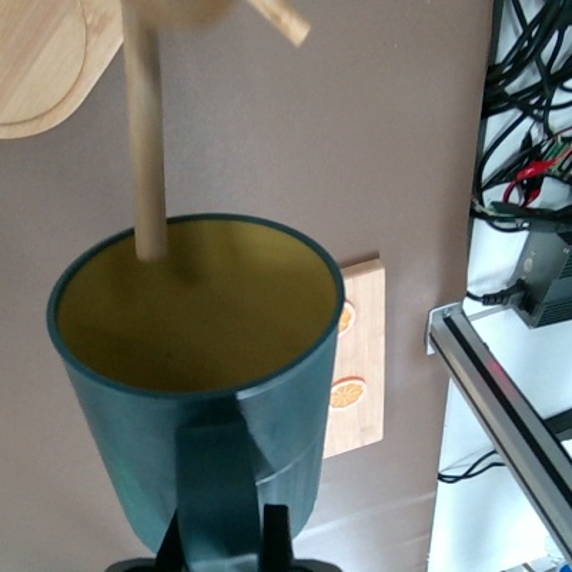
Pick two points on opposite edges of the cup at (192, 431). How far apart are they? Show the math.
Actual span ≈ 6.8 cm
Edges: (106, 467), (331, 373)
Span in pixels = √((331 − 106)² + (467 − 373)²) = 244 px
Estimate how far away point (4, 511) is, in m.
0.691
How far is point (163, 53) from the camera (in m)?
0.363
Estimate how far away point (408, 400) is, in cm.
75.6
